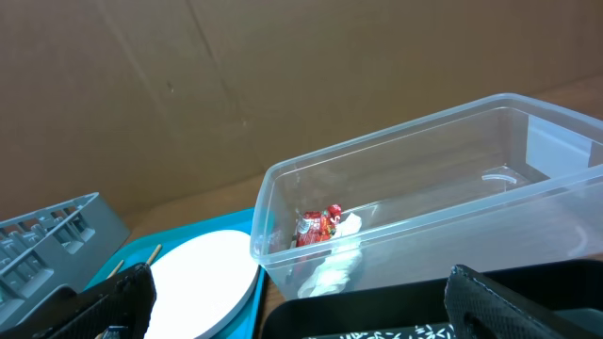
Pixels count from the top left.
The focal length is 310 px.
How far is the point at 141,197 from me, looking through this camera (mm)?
approx. 696 mm
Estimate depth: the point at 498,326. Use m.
approx. 0.071 m
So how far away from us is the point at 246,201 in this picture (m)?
approx. 0.572 m
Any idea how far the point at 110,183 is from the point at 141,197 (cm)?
approx. 7.3 cm
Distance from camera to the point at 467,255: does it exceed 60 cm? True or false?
false
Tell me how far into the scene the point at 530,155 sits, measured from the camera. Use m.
approx. 0.354 m
